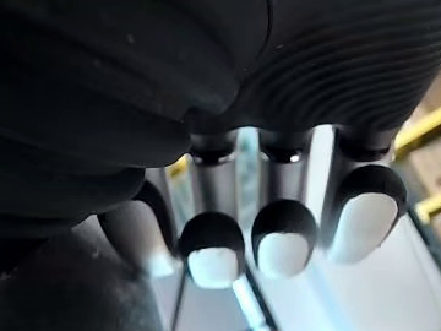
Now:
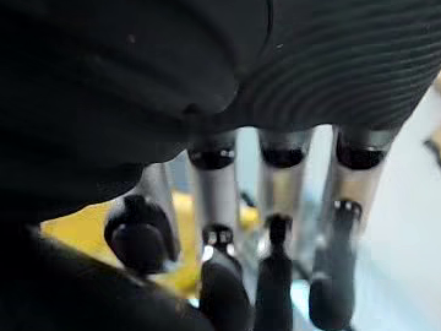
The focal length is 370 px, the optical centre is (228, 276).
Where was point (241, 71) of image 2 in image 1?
on the gripper
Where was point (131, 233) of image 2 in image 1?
moved
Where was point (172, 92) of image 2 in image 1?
on the gripper
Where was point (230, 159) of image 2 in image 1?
on the gripper
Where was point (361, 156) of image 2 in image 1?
on the gripper
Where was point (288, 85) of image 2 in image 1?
on the gripper
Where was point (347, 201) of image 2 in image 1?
moved
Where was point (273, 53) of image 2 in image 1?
on the gripper
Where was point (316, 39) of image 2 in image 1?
on the gripper
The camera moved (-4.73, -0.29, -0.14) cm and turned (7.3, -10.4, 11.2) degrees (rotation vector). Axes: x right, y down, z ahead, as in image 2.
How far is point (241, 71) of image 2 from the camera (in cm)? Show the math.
Same point in image 1: it moves with the camera, so can't triangulate
Depth ≈ 6.6 cm
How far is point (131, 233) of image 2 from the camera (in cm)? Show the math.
Same point in image 1: it moved, so can't triangulate
Depth ≈ 10.5 cm
